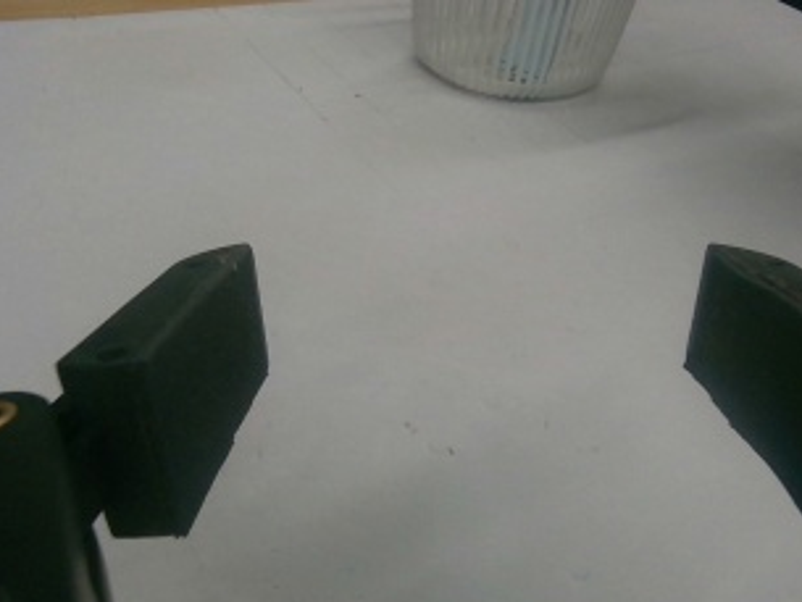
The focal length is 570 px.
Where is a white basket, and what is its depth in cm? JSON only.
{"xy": [521, 48], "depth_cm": 30.3}
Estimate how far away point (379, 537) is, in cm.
14.5
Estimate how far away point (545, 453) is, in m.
0.170
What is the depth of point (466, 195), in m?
0.258
